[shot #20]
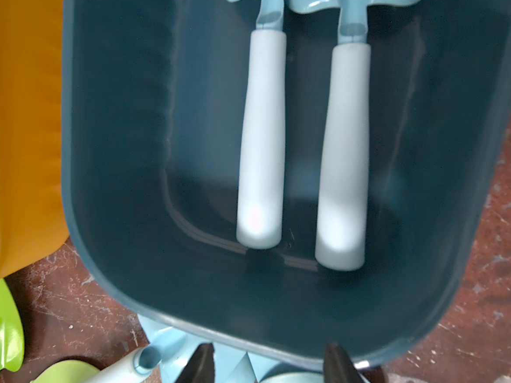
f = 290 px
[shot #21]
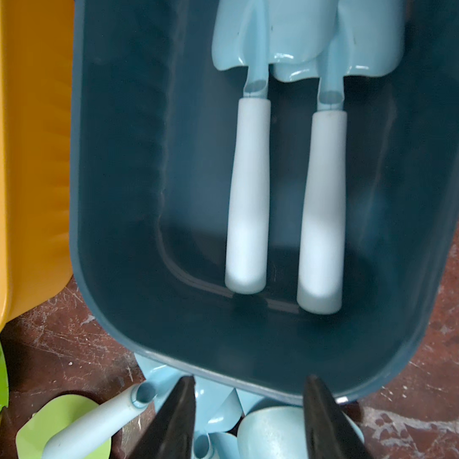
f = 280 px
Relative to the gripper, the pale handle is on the right.
